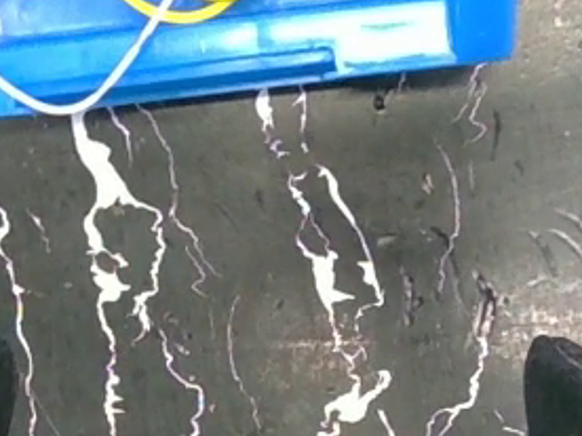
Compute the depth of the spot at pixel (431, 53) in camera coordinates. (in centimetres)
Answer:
Around 19.9 cm.
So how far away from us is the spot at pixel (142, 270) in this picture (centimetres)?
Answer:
I'd estimate 27.4 cm.
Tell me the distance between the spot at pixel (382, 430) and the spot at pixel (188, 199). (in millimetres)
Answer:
My estimate is 90 mm.
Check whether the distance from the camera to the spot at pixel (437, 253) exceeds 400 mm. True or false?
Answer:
False.
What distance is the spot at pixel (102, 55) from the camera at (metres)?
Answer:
It's 0.208 m away.
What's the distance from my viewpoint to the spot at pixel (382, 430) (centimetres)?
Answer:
Its depth is about 27.3 cm.
